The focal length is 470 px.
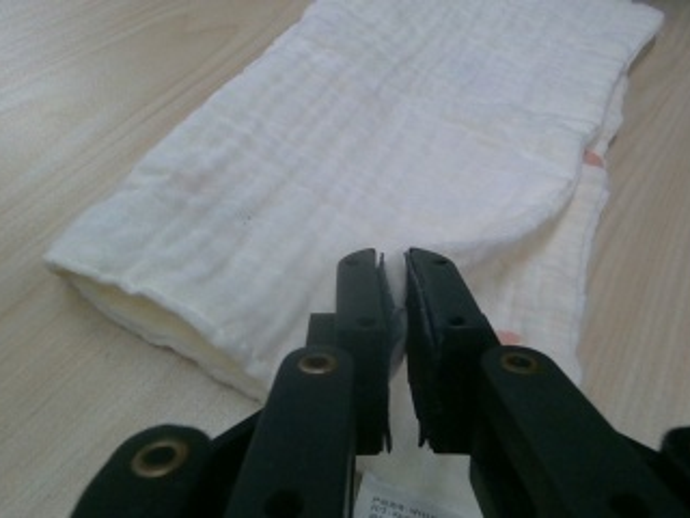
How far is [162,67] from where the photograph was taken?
0.633 ft

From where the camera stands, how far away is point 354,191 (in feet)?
0.53

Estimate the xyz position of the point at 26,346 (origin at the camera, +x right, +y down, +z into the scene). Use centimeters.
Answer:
(-8.7, 2.4, 12.8)

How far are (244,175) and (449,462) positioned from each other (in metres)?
0.11

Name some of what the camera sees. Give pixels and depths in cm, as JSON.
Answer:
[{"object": "cloth", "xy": [354, 141], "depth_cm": 17.4}]

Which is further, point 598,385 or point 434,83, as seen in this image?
point 434,83

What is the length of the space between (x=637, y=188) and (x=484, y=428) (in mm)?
163

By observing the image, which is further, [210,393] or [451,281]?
[210,393]

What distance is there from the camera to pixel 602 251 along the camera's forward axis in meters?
0.17

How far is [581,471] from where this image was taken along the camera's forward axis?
0.05 meters

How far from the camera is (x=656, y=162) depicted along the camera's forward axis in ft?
0.65

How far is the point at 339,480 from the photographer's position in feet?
0.17

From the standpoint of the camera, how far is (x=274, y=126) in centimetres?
17.0

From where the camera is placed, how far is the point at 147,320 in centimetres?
12.2

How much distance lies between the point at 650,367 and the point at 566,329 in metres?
0.04

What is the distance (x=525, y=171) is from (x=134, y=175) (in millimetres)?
137

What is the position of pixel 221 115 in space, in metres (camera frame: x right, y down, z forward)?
(-0.044, -0.051, 0.166)

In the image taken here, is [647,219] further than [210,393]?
Yes
